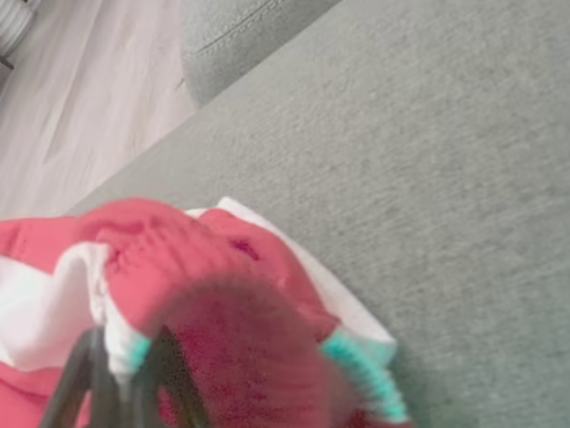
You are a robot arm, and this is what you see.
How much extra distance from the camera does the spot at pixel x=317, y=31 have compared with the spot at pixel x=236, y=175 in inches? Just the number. 1.8
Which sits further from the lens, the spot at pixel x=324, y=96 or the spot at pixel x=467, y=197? spot at pixel x=324, y=96
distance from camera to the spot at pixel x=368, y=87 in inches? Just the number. 9.0
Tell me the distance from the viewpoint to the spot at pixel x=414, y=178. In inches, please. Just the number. 7.2
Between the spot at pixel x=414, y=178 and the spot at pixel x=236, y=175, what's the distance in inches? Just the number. 3.3
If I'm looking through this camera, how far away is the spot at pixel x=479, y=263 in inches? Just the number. 6.0
